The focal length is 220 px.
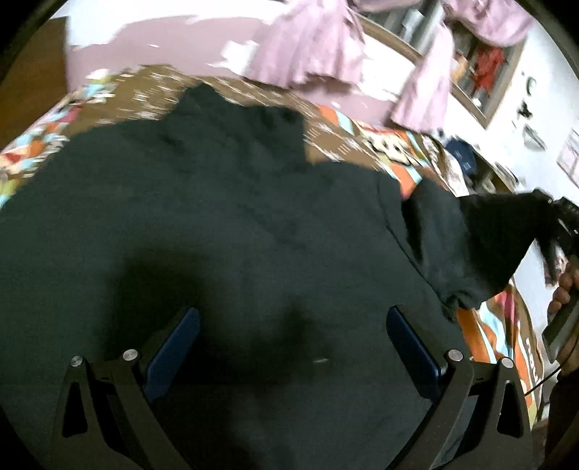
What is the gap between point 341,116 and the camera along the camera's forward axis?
0.707m

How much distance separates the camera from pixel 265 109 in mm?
255

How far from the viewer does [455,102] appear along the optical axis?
2.894 ft

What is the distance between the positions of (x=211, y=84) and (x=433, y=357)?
831 millimetres

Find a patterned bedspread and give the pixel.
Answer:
(43, 134)

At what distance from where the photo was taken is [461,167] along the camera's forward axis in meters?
0.917

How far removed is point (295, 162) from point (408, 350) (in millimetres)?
222

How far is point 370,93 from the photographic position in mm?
855

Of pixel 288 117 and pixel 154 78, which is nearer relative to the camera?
pixel 288 117

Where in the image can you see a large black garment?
[224, 224]

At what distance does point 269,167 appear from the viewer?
0.228 meters

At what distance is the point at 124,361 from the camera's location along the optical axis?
55 millimetres

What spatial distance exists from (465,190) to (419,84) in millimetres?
593

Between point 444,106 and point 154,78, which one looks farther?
point 444,106

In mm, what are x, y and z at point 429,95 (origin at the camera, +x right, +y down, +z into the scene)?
(715, -768, 791)

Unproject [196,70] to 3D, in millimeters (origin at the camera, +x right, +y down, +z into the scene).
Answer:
(-391, -710, 643)

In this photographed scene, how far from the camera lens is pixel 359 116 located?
953 millimetres

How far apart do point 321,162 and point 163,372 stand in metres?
0.259

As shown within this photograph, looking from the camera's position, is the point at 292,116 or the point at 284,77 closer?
the point at 292,116
